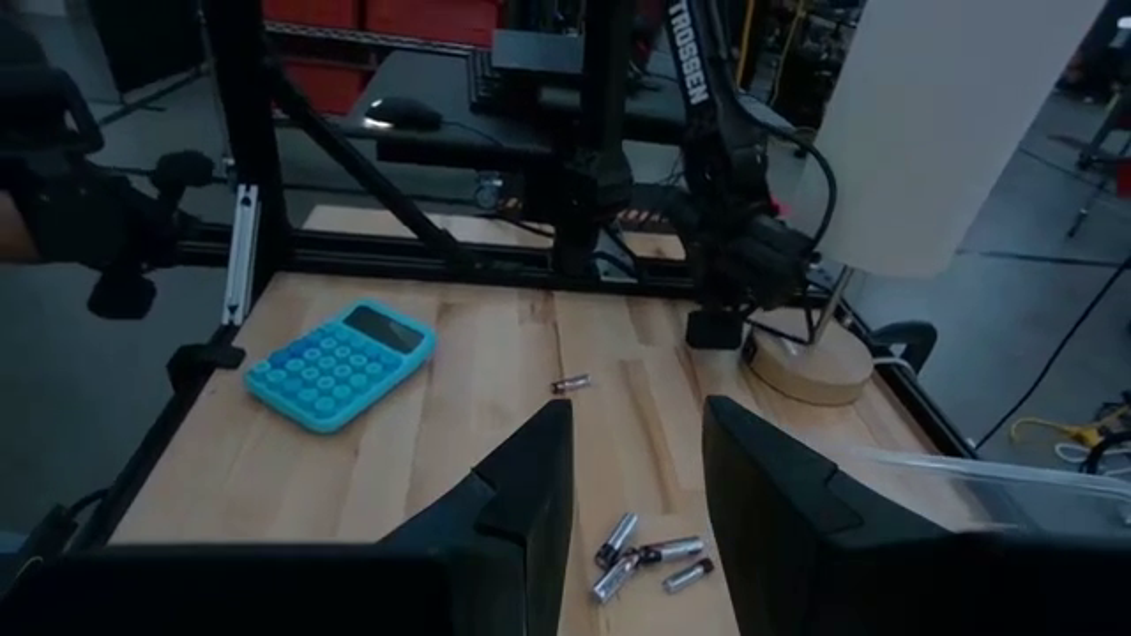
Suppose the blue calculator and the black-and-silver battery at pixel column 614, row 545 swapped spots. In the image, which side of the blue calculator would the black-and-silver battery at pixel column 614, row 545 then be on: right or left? left
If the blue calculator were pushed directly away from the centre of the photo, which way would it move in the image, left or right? left
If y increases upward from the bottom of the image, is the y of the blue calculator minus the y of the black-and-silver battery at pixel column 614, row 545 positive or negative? positive
